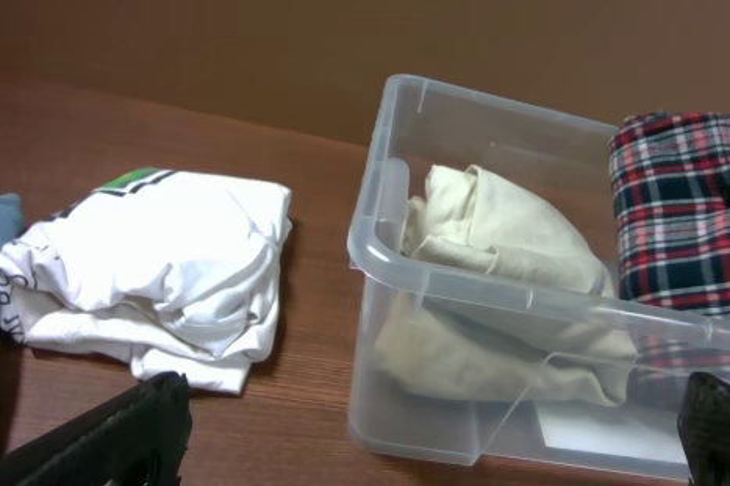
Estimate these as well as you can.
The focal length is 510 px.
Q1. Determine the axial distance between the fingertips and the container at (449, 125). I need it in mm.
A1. Roughly 354 millimetres

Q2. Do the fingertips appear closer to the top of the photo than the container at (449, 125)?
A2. No

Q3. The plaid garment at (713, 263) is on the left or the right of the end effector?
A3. Right

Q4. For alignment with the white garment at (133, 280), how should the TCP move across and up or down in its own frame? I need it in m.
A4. Left 0.167 metres and down 0.080 metres

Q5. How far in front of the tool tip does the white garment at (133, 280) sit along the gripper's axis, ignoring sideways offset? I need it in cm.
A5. Roughly 16.2 centimetres

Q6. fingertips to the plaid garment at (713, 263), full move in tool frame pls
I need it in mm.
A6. Right 180 millimetres, down 99 millimetres and forward 213 millimetres

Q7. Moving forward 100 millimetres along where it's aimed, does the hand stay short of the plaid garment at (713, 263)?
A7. Yes

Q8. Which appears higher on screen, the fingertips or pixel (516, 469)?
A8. The fingertips

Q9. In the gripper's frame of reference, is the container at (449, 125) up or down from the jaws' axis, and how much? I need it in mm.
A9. Down 48 millimetres

